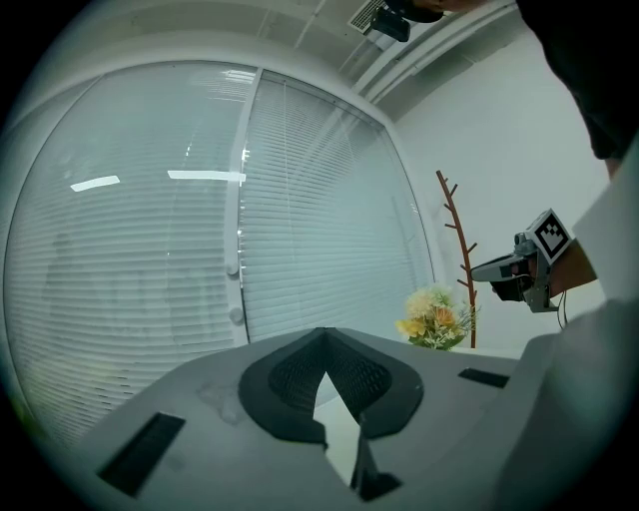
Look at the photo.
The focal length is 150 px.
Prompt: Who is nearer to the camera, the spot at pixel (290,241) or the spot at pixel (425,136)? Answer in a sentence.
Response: The spot at pixel (290,241) sits closer.

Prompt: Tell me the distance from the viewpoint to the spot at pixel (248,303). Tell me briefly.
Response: Roughly 33.1cm from the viewpoint.

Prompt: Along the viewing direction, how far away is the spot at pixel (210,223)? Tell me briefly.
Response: Estimated at 31.6cm.

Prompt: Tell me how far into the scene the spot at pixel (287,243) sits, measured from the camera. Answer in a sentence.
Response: I'd estimate 41.5cm.

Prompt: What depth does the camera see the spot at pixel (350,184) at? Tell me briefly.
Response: 61.5cm from the camera.

